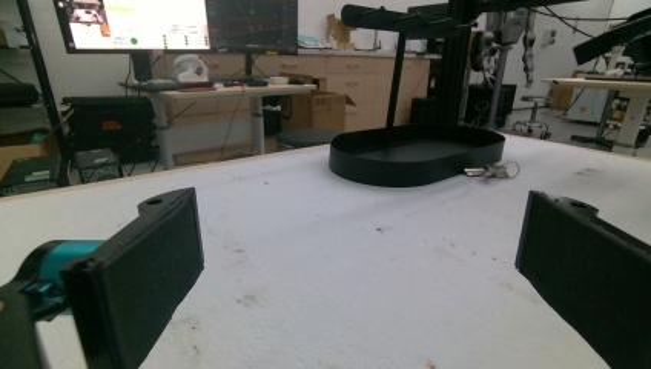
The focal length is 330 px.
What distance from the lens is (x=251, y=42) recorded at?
1436 mm

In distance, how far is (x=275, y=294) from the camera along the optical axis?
20.7 cm

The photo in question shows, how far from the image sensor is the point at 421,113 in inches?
107.25

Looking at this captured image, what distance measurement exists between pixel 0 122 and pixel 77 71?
0.46 metres

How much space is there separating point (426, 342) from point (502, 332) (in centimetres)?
4.5

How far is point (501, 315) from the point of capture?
19.4 cm

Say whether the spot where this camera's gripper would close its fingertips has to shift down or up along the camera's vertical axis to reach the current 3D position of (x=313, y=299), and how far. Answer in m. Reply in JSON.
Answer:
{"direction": "down", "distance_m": 0.062}

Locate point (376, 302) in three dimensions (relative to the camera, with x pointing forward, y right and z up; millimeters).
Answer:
(203, 31, -71)

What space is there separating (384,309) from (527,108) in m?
3.73

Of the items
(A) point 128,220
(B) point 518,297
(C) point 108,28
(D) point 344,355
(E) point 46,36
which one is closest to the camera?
(D) point 344,355

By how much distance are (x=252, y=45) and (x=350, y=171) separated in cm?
124.3

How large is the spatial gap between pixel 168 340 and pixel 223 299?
0.04 metres

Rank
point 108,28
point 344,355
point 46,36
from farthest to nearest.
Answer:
point 46,36, point 108,28, point 344,355

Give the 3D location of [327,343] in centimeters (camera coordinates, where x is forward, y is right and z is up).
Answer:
(17.0, 0.1, -8.1)

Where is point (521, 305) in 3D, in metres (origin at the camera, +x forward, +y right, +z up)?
(0.204, 0.121, -0.074)

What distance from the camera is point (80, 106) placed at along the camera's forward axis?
163.8 cm

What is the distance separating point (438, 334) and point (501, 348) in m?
0.03

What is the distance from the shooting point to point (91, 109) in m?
1.66

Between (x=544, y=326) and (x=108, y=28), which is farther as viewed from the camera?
(x=108, y=28)

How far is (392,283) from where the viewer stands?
8.71 inches

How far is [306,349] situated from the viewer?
166mm

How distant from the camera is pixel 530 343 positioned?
17.4 cm

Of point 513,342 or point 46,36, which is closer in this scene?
point 513,342

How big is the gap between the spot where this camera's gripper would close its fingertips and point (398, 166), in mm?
280

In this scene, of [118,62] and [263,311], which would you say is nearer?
[263,311]

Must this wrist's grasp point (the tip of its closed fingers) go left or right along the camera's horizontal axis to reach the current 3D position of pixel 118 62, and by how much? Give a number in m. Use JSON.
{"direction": "left", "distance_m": 1.262}

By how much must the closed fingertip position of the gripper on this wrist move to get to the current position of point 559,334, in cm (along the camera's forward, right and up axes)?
(6.7, 11.8, -7.4)
